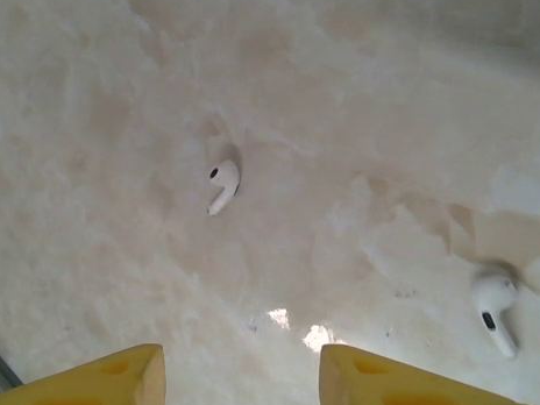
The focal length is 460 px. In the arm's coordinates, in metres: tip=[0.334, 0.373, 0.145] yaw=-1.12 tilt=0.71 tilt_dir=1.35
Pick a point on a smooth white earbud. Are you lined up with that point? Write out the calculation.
Smooth white earbud: at (225, 176)
Going straight down, the gripper lands at: (405, 264)
Gap right in the picture ≈ -0.089 m
Gap up in the picture ≈ 0.040 m
Picture right, in the arm's axes = (cos(yaw), sin(yaw)) = (cos(-1.12), sin(-1.12)) = (0.436, -0.900)
Picture up, in the arm's axes = (-sin(yaw), cos(yaw)) = (0.900, 0.436)
Move = gap right × picture right + gap up × picture up = -0.089 × (0.436, -0.900) + 0.040 × (0.900, 0.436) = (-0.003, 0.098) m
Goal = tip + move = (0.334, 0.373) + (-0.003, 0.098) = (0.331, 0.471) m
Length of the move = √((-0.003)² + 0.098²) = 0.098 m
Lined up (within 0.02 m)? 0.098 ≥ 0.02, so no
